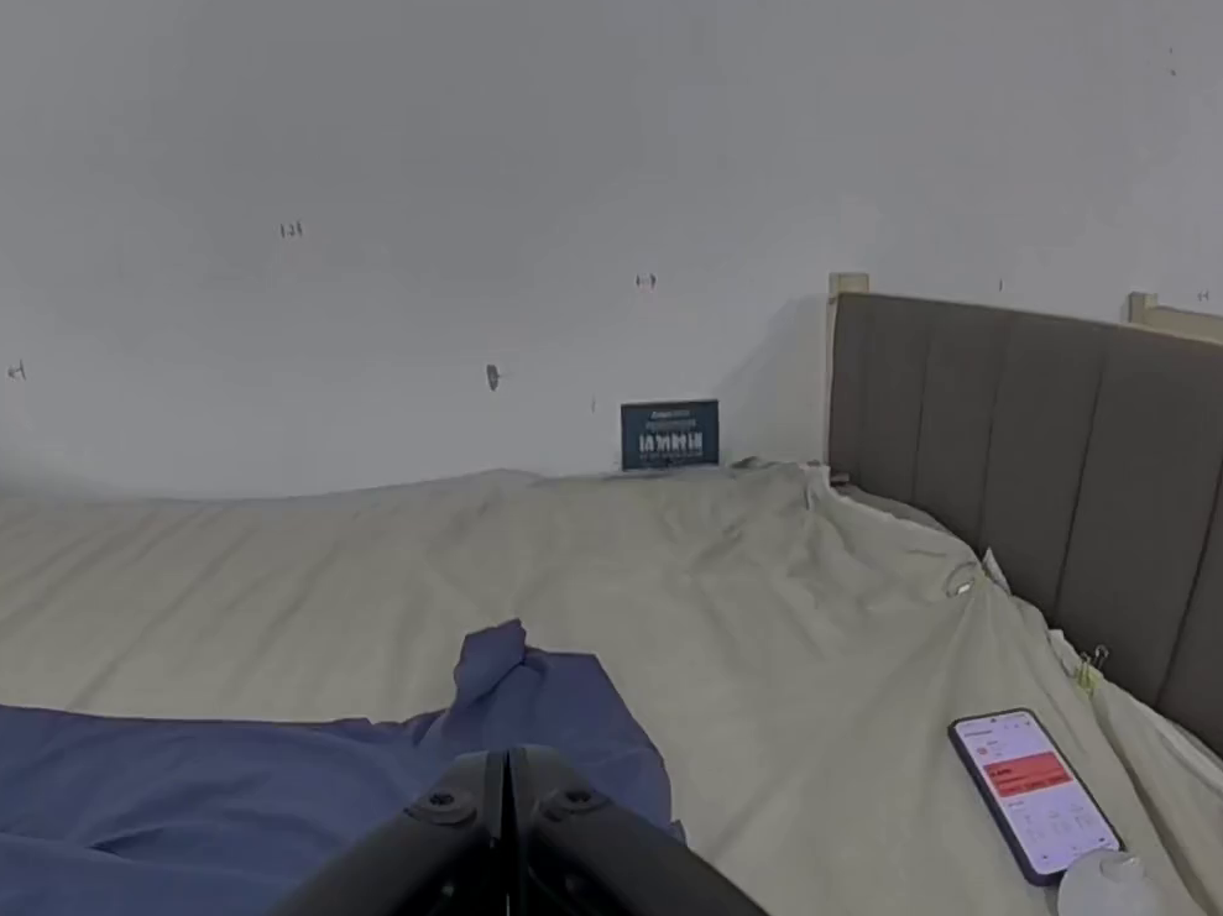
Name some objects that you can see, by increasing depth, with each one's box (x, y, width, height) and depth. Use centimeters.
- smartphone: [950, 710, 172, 175]; 34.0 cm
- dark blue sign: [621, 401, 99, 70]; 124.4 cm

